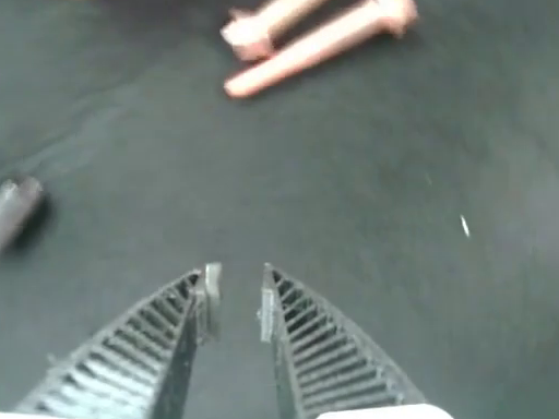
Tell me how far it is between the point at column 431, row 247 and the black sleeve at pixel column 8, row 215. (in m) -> 0.185 metres.
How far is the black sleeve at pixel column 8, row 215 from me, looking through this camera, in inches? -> 8.5 inches.
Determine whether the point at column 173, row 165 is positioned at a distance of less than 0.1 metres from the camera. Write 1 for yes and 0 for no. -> 0
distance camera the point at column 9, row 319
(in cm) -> 23.1 centimetres.
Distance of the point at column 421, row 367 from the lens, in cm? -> 23.0 centimetres.
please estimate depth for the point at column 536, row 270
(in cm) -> 21.4 centimetres.
